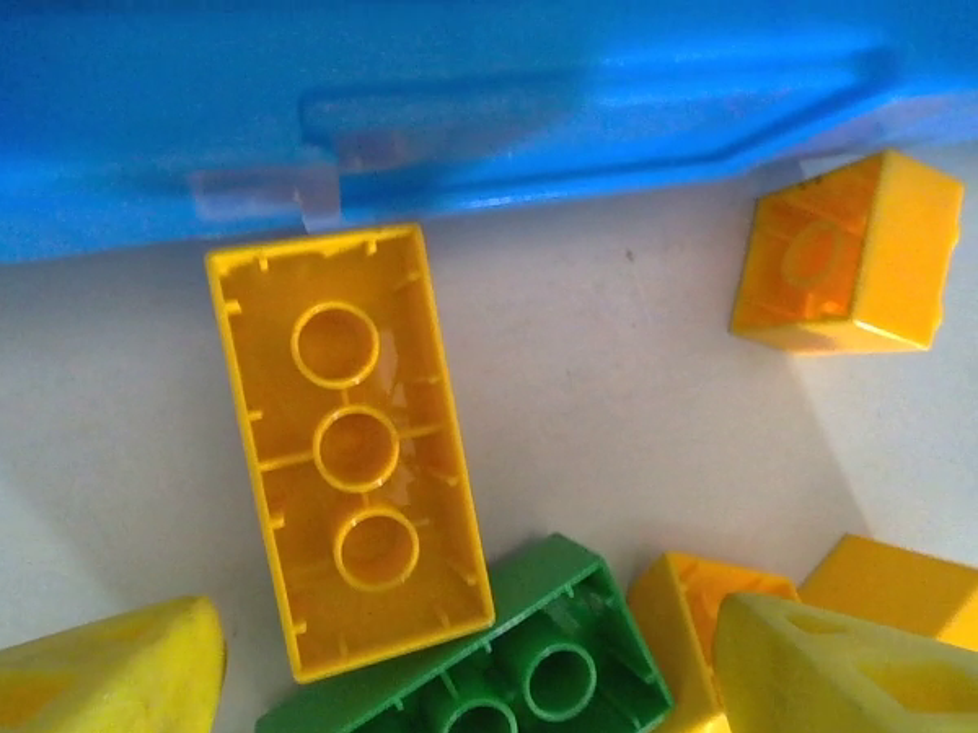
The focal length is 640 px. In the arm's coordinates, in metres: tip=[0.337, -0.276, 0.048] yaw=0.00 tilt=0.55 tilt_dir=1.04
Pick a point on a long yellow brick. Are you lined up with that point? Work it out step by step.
Long yellow brick: at (351, 448)
Spot straight below the gripper: (456, 615)
Error right in the picture ≈ -0.016 m
Error up in the picture ≈ 0.026 m
Picture right, in the arm's axes = (cos(yaw), sin(yaw)) = (cos(0.00), sin(0.00)) = (1.000, 0.000)
Picture up, in the arm's axes = (-sin(yaw), cos(yaw)) = (0.000, 1.000)
Move = error right * picture right + error up * picture up = -0.016 * (1.000, 0.000) + 0.026 * (0.000, 1.000) = (-0.016, 0.026) m
New position = tip + move = (0.337, -0.276) + (-0.016, 0.026) = (0.321, -0.250) m
Length of the move = sqrt((-0.016)^2 + 0.026^2) = 0.031 m
Lined up (within 0.02 m)? 0.031 >= 0.02, so no
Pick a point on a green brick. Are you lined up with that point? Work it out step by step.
Green brick: at (473, 701)
Spot straight below the gripper: (456, 615)
Error right in the picture ≈ 0.003 m
Error up in the picture ≈ -0.014 m
Picture right, in the arm's axes = (cos(yaw), sin(yaw)) = (cos(0.00), sin(0.00)) = (1.000, 0.000)
Picture up, in the arm's axes = (-sin(yaw), cos(yaw)) = (0.000, 1.000)
Move = error right * picture right + error up * picture up = 0.003 * (1.000, 0.000) + (-0.014) * (0.000, 1.000) = (0.003, -0.014) m
New position = tip + move = (0.337, -0.276) + (0.003, -0.014) = (0.340, -0.290) m
Length of the move = sqrt(0.003^2 + (-0.014)^2) = 0.014 m
Lined up (within 0.02 m)? 0.014 < 0.02, so yes
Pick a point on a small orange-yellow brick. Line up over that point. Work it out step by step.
Small orange-yellow brick: at (848, 253)
Spot straight below the gripper: (456, 615)
Error right in the picture ≈ 0.070 m
Error up in the picture ≈ 0.059 m
Picture right, in the arm's axes = (cos(yaw), sin(yaw)) = (cos(0.00), sin(0.00)) = (1.000, 0.000)
Picture up, in the arm's axes = (-sin(yaw), cos(yaw)) = (0.000, 1.000)
Move = error right * picture right + error up * picture up = 0.070 * (1.000, 0.000) + 0.059 * (0.000, 1.000) = (0.070, 0.059) m
New position = tip + move = (0.337, -0.276) + (0.070, 0.059) = (0.407, -0.217) m
Length of the move = sqrt(0.070^2 + 0.059^2) = 0.092 m
Lined up already (within 0.02 m)? 0.092 >= 0.02, so no
